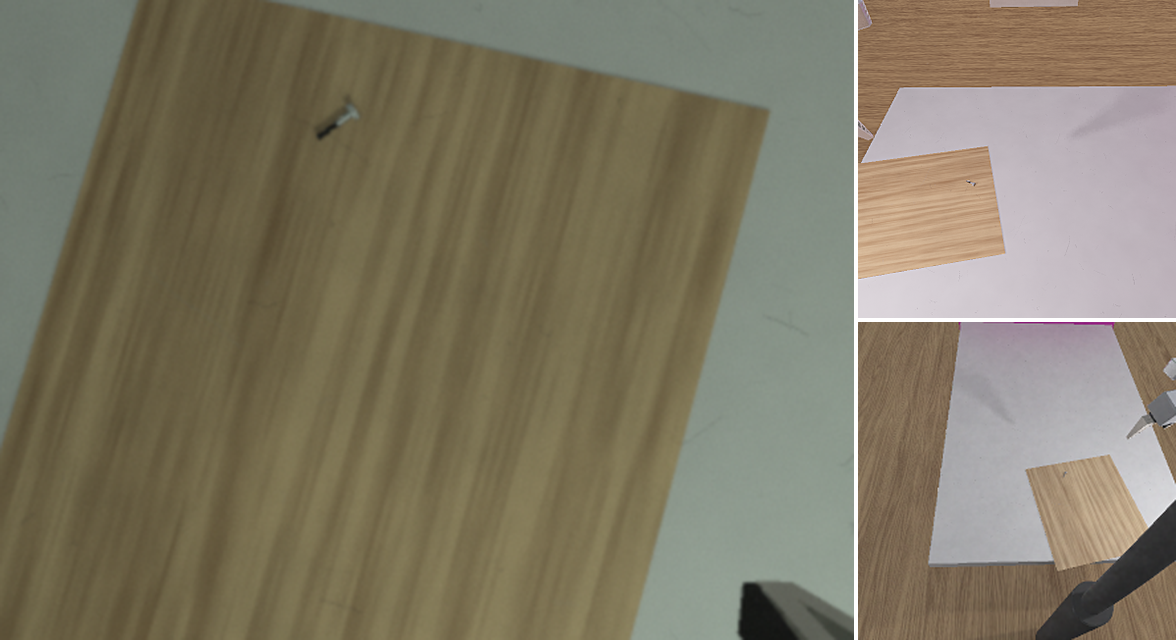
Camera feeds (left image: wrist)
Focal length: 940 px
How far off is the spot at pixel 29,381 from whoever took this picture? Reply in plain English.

The spot at pixel 29,381 appears at a camera distance of 38.1 centimeters.

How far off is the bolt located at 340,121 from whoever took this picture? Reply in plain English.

The bolt located at 340,121 appears at a camera distance of 36.3 centimeters.

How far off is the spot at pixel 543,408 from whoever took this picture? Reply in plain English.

The spot at pixel 543,408 appears at a camera distance of 35.4 centimeters.

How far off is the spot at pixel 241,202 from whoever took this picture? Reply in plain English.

The spot at pixel 241,202 appears at a camera distance of 37.2 centimeters.

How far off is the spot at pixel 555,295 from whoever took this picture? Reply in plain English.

The spot at pixel 555,295 appears at a camera distance of 35.5 centimeters.

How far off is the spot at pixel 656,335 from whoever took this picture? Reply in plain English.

The spot at pixel 656,335 appears at a camera distance of 34.9 centimeters.

